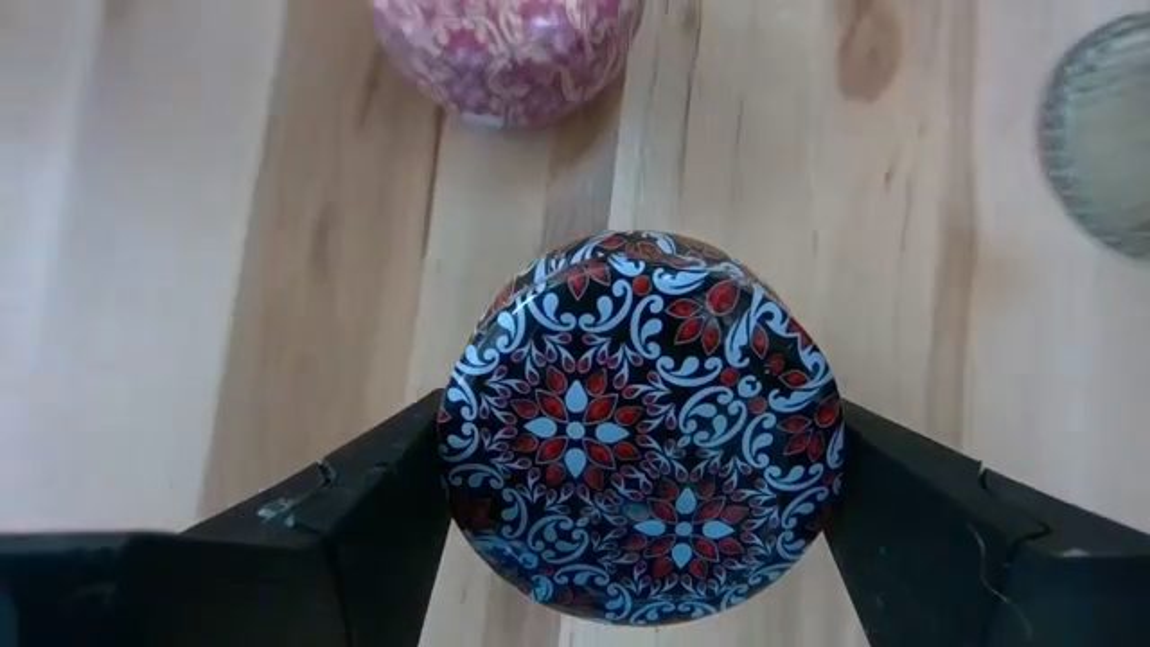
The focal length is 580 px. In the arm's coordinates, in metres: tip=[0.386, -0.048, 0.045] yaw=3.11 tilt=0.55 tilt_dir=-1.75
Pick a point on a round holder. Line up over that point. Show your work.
Round holder: pixel (638, 423)
Where the gripper would land: (632, 431)
Error right in the picture ≈ -0.004 m
Error up in the picture ≈ 0.001 m
Picture right, in the arm's axes = (cos(yaw), sin(yaw)) = (cos(3.11), sin(3.11)) = (-1.000, 0.032)
Picture up, in the arm's axes = (-sin(yaw), cos(yaw)) = (-0.032, -1.000)
Move = error right * picture right + error up * picture up = -0.004 * (-1.000, 0.032) + 0.001 * (-0.032, -1.000) = (0.004, -0.001) m
Target = tip + move = (0.386, -0.048) + (0.004, -0.001) = (0.390, -0.049) m
Length of the move = sqrt(0.004^2 + (-0.001)^2) = 0.004 m
Lined up before moving (within 0.02 m)? 0.004 < 0.02, so yes
